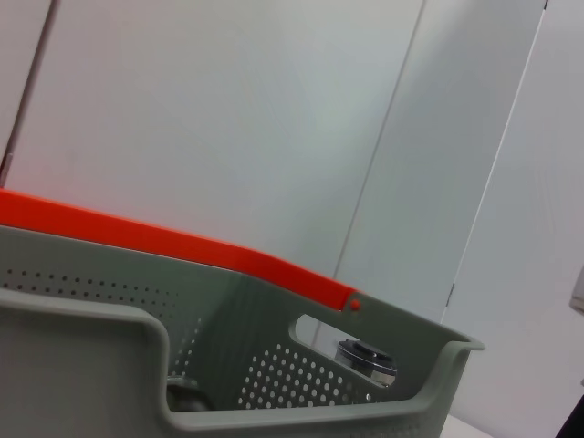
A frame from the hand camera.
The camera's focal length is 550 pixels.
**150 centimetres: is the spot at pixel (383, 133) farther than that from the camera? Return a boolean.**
False

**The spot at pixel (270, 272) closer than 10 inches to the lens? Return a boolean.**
False

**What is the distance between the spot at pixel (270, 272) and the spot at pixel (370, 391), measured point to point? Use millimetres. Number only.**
145

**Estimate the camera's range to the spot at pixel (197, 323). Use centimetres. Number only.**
50.8

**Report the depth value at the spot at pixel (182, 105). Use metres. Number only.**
0.472

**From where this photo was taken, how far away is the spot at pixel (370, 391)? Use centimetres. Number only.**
44.4

